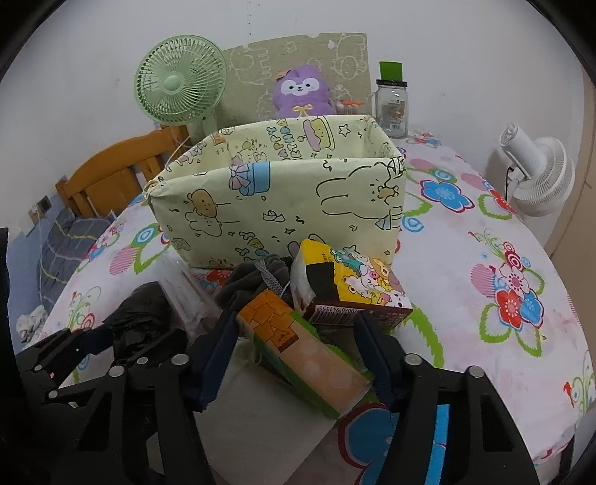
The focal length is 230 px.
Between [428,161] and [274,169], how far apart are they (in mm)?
346

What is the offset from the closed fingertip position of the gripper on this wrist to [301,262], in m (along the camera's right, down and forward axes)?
(0.002, -0.033, 0.002)

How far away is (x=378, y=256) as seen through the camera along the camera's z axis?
16.7cm

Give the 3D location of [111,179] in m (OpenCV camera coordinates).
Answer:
(-0.757, -0.311, 0.675)

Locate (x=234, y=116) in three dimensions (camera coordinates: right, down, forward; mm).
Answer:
(-179, -405, 564)

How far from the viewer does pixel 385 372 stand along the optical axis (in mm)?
71

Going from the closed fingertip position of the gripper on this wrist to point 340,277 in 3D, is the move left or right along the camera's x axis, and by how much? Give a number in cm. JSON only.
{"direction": "right", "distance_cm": 2.4}

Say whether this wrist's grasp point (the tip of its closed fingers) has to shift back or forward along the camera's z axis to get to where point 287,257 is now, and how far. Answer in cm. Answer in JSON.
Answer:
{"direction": "forward", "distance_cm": 3.7}

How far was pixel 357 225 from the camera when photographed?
15.0 cm

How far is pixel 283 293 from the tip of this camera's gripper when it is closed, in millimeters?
21

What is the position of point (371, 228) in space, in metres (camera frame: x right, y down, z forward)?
(0.051, -0.019, 0.151)

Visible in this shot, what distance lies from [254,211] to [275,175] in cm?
3.3

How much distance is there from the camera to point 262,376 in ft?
0.373

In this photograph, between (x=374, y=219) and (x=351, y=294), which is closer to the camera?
(x=351, y=294)

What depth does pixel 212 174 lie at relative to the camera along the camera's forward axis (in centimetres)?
13.4

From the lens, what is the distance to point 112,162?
0.620 meters

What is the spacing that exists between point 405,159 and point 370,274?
0.307 metres

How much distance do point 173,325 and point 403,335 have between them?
16.9 cm

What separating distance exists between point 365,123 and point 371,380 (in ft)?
0.804

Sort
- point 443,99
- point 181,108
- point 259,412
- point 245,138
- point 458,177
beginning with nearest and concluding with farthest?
1. point 259,412
2. point 245,138
3. point 458,177
4. point 181,108
5. point 443,99

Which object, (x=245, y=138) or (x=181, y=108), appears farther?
(x=181, y=108)

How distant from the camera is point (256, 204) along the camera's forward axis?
0.483 feet

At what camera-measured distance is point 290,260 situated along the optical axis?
16.2 cm

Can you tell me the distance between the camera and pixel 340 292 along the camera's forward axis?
0.119m

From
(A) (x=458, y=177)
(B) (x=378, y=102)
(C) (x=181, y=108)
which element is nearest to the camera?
(A) (x=458, y=177)

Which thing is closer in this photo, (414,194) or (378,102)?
(414,194)

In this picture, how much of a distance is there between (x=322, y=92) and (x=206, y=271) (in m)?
0.472
